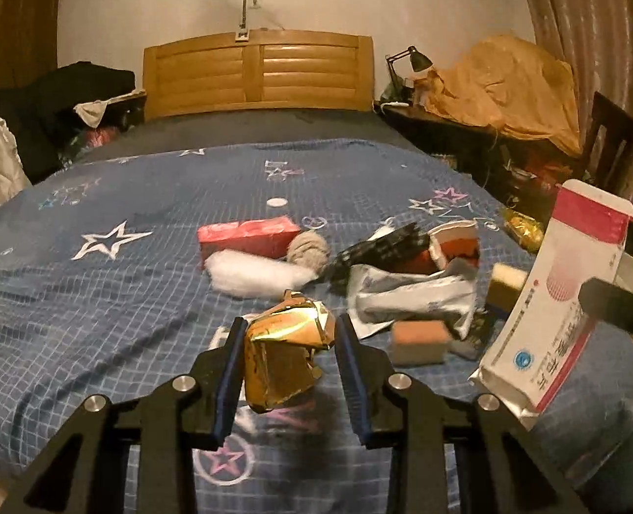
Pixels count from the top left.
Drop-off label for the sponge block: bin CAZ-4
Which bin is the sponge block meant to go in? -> Bin CAZ-4
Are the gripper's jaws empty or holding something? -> The jaws are holding a crumpled, shiny gold item.
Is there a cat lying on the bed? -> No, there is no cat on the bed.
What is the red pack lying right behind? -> It is lying right behind a soft white roll on the bed.
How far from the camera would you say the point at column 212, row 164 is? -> 30.4 inches
